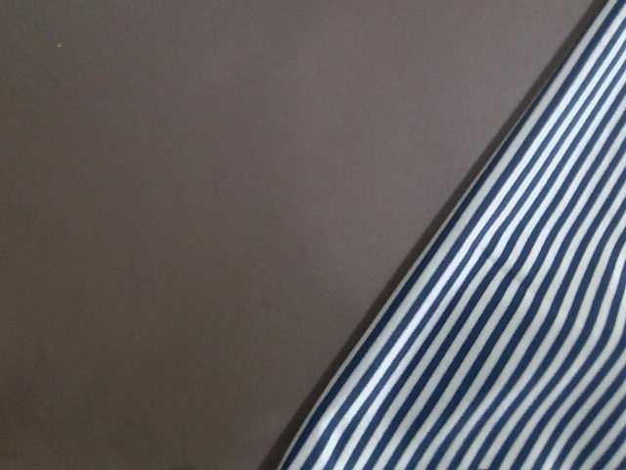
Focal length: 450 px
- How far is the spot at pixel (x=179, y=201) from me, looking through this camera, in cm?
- Somewhere near 16.2 cm.
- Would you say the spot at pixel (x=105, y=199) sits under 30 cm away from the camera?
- yep
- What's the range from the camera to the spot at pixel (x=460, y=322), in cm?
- Approximately 16.6 cm.
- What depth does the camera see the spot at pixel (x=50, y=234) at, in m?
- About 0.156 m from the camera.
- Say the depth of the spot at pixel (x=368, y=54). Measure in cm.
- Approximately 17.7 cm.
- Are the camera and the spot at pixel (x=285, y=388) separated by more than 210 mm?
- nope
